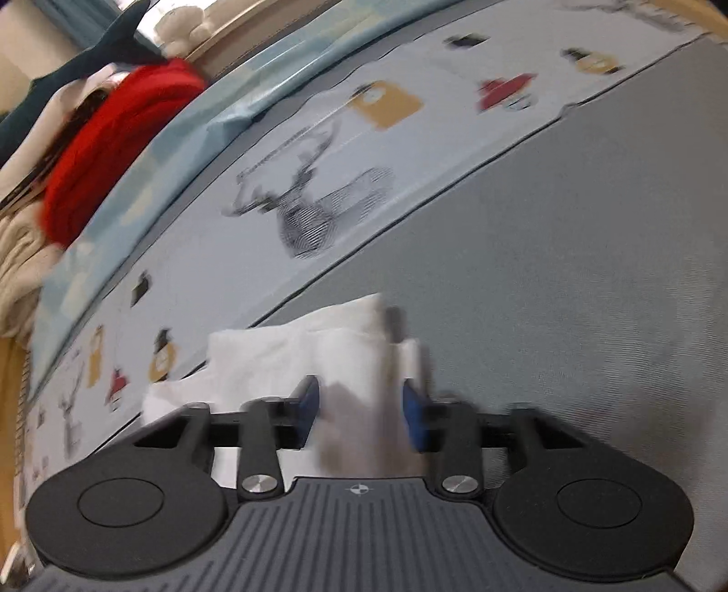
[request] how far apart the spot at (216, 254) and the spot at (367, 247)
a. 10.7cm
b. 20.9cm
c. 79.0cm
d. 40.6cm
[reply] b.
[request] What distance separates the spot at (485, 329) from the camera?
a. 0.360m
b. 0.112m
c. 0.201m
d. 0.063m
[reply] c.
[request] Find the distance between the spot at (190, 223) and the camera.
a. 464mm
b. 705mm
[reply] a.
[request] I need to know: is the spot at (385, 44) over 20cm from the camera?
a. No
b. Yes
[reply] b.
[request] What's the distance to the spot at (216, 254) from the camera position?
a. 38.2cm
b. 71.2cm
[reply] a.
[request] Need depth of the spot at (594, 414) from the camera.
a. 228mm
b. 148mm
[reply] b.
